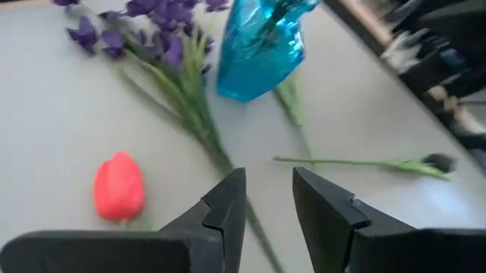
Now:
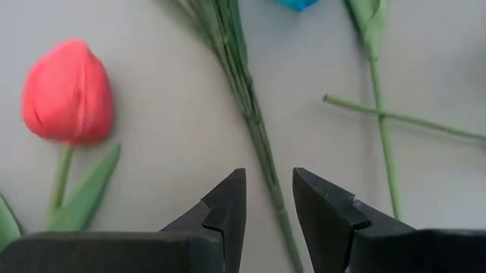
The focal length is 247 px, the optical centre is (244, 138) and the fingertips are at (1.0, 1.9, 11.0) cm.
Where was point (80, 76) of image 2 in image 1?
[124, 172]
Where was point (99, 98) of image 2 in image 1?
[136, 184]
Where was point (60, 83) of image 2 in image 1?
[114, 178]
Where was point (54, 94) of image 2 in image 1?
[111, 185]
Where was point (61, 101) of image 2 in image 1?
[115, 189]
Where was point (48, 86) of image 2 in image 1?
[109, 182]
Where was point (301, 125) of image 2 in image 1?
[264, 179]
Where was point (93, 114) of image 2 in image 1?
[135, 194]
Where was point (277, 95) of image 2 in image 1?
[245, 162]
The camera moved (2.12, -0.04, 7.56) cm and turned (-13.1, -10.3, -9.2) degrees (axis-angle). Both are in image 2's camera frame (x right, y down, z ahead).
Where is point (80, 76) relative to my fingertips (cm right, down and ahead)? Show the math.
Same point in image 1: (124, 172)
Lens distortion: small
With the camera's turn undone = (124, 172) rotated by (13.1, 10.3, 9.2) degrees = (176, 100)
Disparity in x = 176 - 80 = 96 px
Pixels from centre = 176 - 244 = -68 px
Depth = (focal length * move right - pixels from centre * move ahead) / disparity = (247 * 2.12 - (-68) * 7.56) / 96 = (523.64 - (-514.08)) / 96 = 1037.72 / 96 = 10.8 cm
Right of the camera: about -7.3 cm
Down from the camera: about -2.8 cm
Offset = (right, down, depth) - fingertips = (-7.3, -2.8, 10.8) - (1.0, 1.9, 11.0) = (-8.3, -4.7, -0.2) cm
Would the fingertips close on that exact spot? no
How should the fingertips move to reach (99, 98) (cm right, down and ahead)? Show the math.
Same point in image 1: (136, 184)
Lens distortion: small
With the camera's turn undone = (136, 184) rotated by (13.1, 10.3, 9.2) degrees = (185, 113)
Disparity in x = 185 - 99 = 86 px
Pixels from centre = 185 - 244 = -59 px
Depth = (focal length * move right - pixels from centre * move ahead) / disparity = (247 * 2.12 - (-59) * 7.56) / 86 = (523.64 - (-446.04)) / 86 = 969.68 / 86 = 11.3 cm
Right of the camera = (x - centre x) * depth / focal length = (99 - 244) * 11.3 / 247 = -6.6 cm
Down from the camera = (y - centre y) * depth / focal length = (98 - 138) * 11.3 / 247 = -1.8 cm
Offset = (right, down, depth) - fingertips = (-6.6, -1.8, 11.3) - (1.0, 1.9, 11.0) = (-7.6, -3.7, 0.3) cm
Would the fingertips close on that exact spot? no
